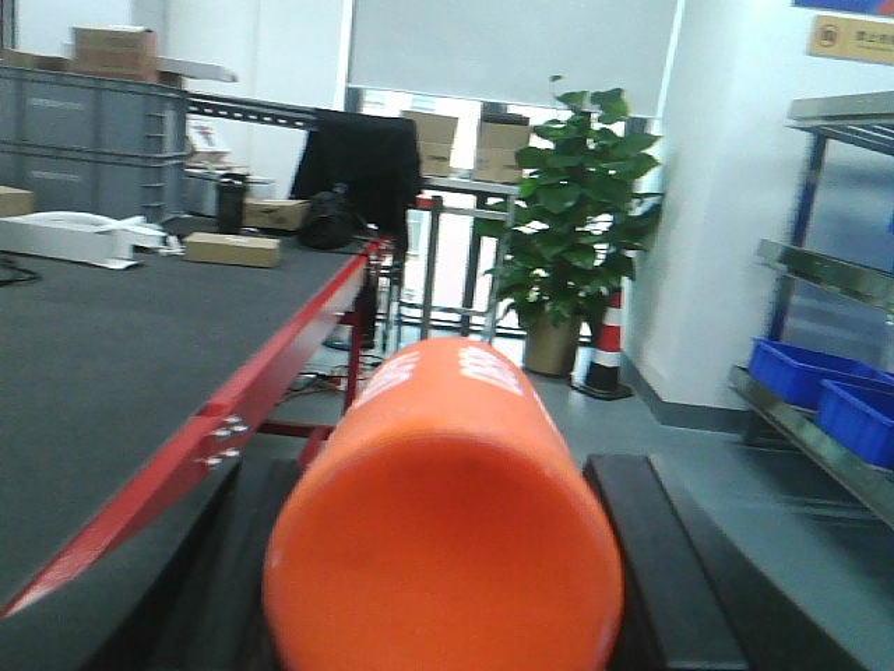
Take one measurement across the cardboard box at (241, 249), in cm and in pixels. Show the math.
Actual size ≈ 24.3 cm
Edge pixels: (185, 245), (279, 253)
Size in the image = √((279 − 185)² + (253 − 245)²) = 94 px
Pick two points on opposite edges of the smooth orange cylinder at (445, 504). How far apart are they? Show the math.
Actual size ≈ 3.9 cm
Edge pixels: (285, 504), (597, 504)
Size in the image = 597 − 285 = 312 px
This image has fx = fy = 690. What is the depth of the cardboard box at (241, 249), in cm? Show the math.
Depth = focal length × actual size / size in the image = 690 × 24.3 / 94 = 178.4 cm
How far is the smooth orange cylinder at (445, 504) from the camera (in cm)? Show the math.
Depth = focal length × actual size / size in the image = 690 × 3.9 / 312 = 8.6 cm
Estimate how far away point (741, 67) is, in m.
2.908
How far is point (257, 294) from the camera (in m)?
1.528
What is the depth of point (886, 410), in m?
2.374
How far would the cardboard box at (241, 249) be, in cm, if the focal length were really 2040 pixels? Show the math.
Depth = focal length × actual size / size in the image = 2040 × 24.3 / 94 = 527.4 cm
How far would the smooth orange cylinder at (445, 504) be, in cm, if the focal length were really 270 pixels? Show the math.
Depth = focal length × actual size / size in the image = 270 × 3.9 / 312 = 3.4 cm
